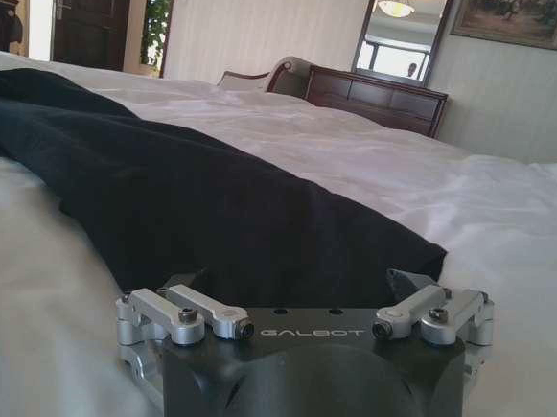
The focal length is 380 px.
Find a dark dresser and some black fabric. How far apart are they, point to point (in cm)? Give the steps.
Dark dresser: pixel (399, 105), depth ≈ 295.1 cm
Black fabric: pixel (167, 200), depth ≈ 26.4 cm
Difference in the image plane ≈ 121.4 cm
Depth difference = 295.1 − 26.4 = 268.7 cm
Distance = √(difference in the image plane² + depth difference²) = √(121.4² + 268.7²) = 294.9 cm
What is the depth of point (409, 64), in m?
3.289
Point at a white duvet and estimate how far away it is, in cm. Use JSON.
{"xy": [514, 232], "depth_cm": 37.0}
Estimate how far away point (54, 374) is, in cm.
15.1
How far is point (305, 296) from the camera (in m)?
0.223
